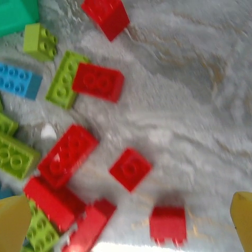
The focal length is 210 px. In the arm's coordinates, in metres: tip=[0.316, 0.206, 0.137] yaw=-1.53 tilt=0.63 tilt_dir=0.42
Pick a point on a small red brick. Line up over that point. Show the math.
Small red brick: at (168, 222)
Where the gripper would land: (160, 175)
Gap right in the picture ~ 0.009 m
Gap up in the picture ~ -0.036 m
Picture right, in the arm's axes = (cos(yaw), sin(yaw)) = (cos(-1.53), sin(-1.53)) = (0.041, -0.999)
Picture up, in the arm's axes = (-sin(yaw), cos(yaw)) = (0.999, 0.041)
Move = gap right * picture right + gap up * picture up = 0.009 * (0.041, -0.999) + (-0.036) * (0.999, 0.041) = (-0.036, -0.010) m
New position = tip + move = (0.316, 0.206) + (-0.036, -0.010) = (0.280, 0.196) m
Distance to move = sqrt((-0.036)**2 + (-0.010)**2) = 0.037 m
Already lined up (within 0.02 m)? 0.037 >= 0.02, so no
